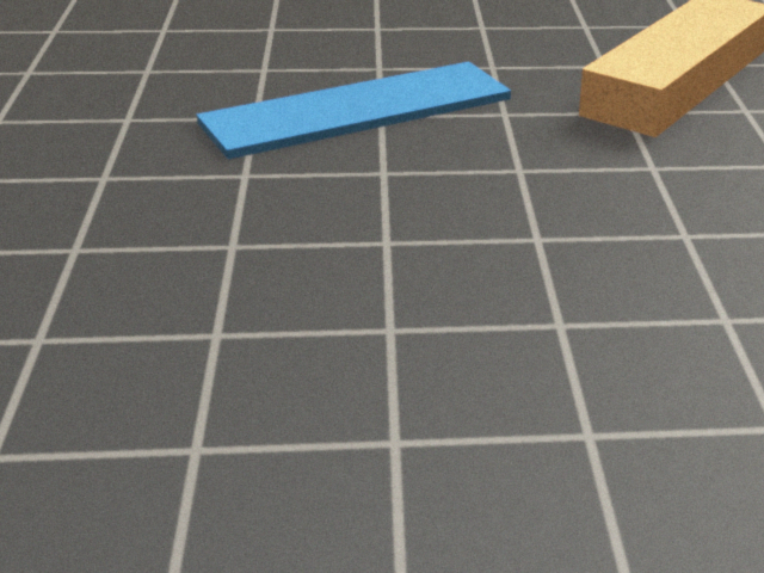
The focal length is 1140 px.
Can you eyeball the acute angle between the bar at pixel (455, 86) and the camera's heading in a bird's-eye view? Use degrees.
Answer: 65
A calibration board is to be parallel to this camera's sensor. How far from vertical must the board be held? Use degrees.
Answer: 33
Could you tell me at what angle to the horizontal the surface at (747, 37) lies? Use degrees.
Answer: 90
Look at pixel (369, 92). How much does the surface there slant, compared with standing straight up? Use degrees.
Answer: 90
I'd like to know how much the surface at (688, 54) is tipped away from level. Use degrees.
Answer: 0
